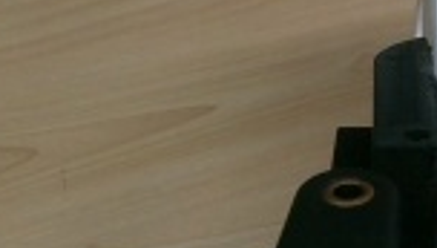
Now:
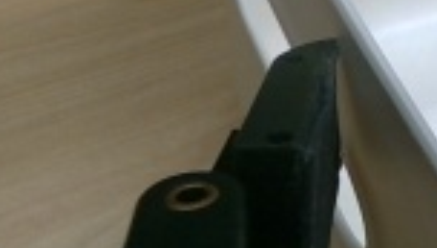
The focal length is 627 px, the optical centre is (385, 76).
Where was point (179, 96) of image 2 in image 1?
out of view
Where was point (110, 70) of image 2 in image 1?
out of view
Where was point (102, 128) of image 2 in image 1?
out of view
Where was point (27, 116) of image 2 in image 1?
out of view
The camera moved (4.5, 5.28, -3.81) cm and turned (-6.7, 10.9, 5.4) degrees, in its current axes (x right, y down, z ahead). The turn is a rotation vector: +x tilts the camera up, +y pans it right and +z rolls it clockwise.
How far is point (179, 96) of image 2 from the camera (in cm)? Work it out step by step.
Match in image 1: out of view, so can't triangulate
Estimated depth: about 25.2 cm
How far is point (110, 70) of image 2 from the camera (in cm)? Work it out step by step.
Match in image 1: out of view, so can't triangulate
Estimated depth: about 25.5 cm
